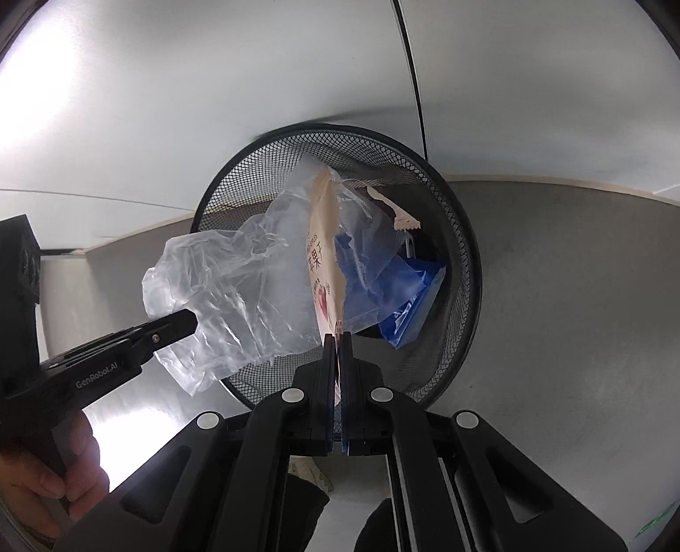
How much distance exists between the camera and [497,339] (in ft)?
1.201

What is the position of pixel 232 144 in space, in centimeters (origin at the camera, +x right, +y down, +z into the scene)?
(-9.2, -11.3, 20.0)

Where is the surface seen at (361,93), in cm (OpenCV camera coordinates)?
(1.3, -11.4, 14.0)

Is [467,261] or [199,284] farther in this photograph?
[199,284]

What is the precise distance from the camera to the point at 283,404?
0.233 feet

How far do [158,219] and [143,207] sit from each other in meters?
0.124

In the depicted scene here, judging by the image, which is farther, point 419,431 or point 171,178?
point 171,178

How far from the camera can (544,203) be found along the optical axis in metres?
0.320

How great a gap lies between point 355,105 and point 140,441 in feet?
4.330

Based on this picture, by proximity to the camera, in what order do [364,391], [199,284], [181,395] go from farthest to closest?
[181,395] → [199,284] → [364,391]

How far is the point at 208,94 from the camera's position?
0.397ft

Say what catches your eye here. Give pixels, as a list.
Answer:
- blue wrapper (412, 290)
- torn beige scrap (399, 215)

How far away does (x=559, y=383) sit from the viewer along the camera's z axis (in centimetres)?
32.7

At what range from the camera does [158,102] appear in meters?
0.112

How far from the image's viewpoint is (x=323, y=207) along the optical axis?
0.116 meters

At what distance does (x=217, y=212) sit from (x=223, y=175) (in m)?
0.039

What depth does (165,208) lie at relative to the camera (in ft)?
1.247

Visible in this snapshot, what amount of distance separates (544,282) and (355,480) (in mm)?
534
